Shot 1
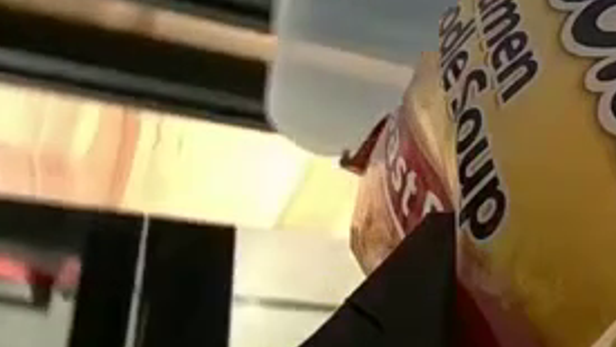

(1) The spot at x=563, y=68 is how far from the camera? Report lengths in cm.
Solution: 9.1 centimeters
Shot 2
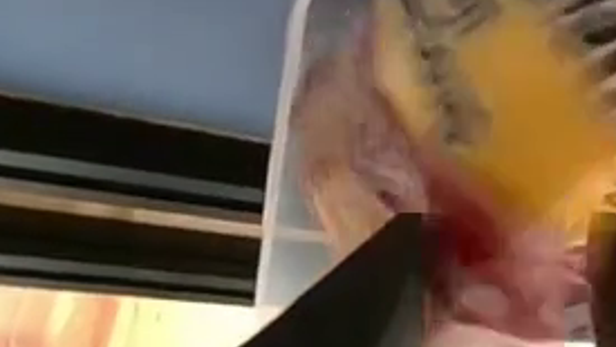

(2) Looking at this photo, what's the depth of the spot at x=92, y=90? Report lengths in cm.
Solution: 23.1 centimeters
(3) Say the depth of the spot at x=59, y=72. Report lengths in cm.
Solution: 22.5 centimeters
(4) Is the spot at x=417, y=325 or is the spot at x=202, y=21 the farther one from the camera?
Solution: the spot at x=202, y=21
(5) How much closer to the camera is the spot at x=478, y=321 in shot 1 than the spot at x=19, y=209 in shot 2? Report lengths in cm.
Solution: 16.5 centimeters
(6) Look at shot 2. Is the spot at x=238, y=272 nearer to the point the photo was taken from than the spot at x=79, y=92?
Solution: no
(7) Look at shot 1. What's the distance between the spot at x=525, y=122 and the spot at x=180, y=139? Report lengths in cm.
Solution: 22.4 centimeters
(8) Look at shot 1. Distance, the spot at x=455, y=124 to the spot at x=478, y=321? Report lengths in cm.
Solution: 3.0 centimeters
